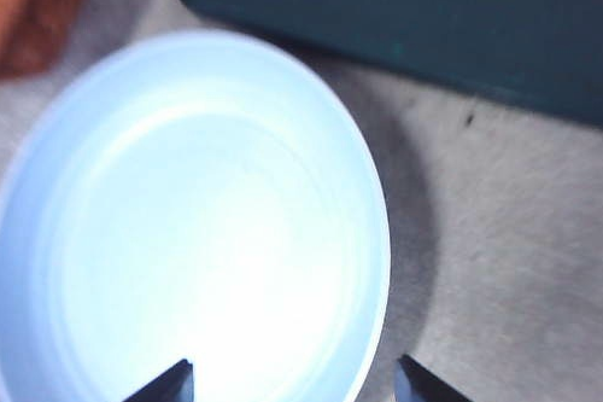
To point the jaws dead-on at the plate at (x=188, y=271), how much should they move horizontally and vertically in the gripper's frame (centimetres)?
left by 4.9 centimetres, down by 3.0 centimetres
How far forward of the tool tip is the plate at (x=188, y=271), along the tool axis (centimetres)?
12.5 centimetres
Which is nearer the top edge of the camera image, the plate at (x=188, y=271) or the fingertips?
the plate at (x=188, y=271)
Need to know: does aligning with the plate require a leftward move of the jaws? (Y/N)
Y
